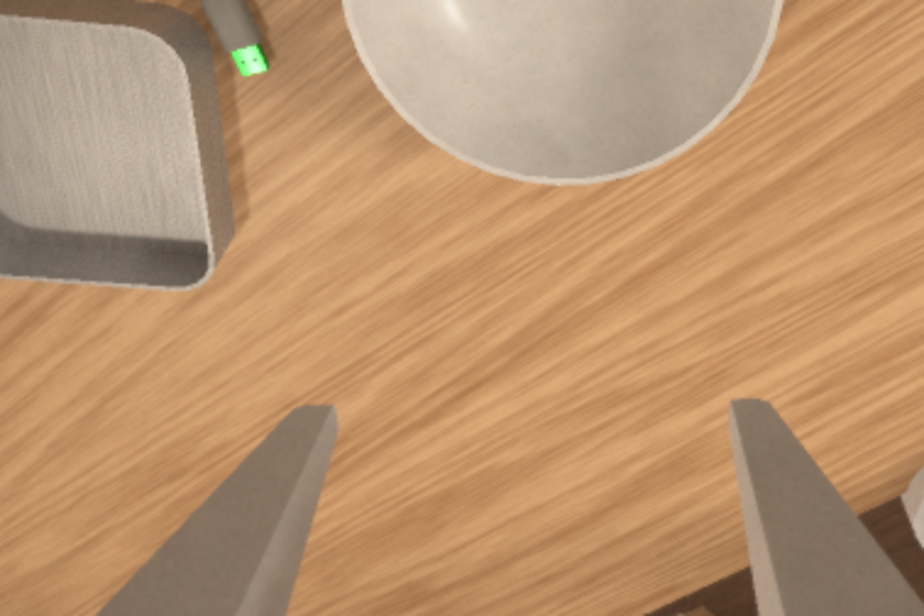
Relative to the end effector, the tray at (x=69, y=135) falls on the left.
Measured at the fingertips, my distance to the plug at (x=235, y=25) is 29.1 centimetres.
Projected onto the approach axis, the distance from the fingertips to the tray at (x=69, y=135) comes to 26.4 centimetres.
